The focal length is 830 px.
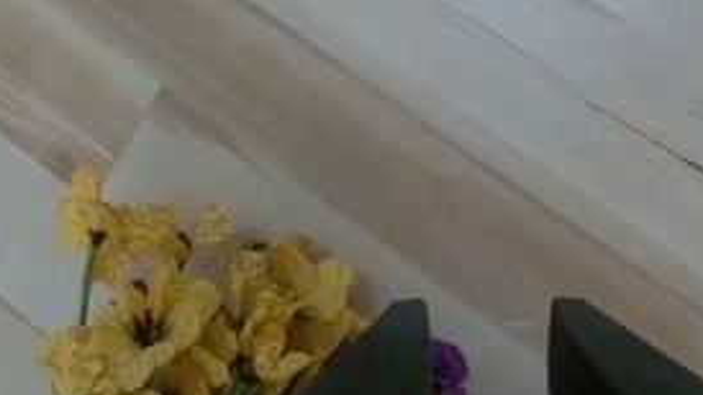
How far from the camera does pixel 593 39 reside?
219 millimetres

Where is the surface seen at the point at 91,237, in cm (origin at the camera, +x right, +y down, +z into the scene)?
(-7.0, 1.1, 23.3)

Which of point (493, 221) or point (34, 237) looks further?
point (34, 237)

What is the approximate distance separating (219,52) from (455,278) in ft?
0.31

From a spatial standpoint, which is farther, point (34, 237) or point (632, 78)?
point (34, 237)

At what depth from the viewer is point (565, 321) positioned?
0.316 feet

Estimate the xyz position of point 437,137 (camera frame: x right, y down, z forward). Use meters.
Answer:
(0.024, -0.017, 0.233)

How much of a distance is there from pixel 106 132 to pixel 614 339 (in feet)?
0.67

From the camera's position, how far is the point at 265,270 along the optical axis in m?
0.22

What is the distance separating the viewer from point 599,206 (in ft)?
0.72

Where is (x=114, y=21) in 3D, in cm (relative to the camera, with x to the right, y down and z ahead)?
(-7.1, -5.3, 25.9)

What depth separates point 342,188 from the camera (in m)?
0.24

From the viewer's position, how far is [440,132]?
0.23 m

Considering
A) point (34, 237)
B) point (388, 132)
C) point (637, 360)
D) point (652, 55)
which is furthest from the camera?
point (34, 237)

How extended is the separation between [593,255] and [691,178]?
0.107 feet

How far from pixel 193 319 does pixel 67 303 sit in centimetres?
9.1

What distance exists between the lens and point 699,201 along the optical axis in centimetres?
21.4

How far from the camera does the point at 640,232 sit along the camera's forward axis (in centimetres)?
21.8

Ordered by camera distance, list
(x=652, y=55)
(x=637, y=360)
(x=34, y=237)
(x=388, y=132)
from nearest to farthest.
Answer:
1. (x=637, y=360)
2. (x=652, y=55)
3. (x=388, y=132)
4. (x=34, y=237)

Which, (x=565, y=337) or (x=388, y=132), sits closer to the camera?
(x=565, y=337)

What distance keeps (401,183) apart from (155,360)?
86mm

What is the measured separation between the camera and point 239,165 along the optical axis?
0.820ft

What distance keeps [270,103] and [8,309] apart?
4.33 inches
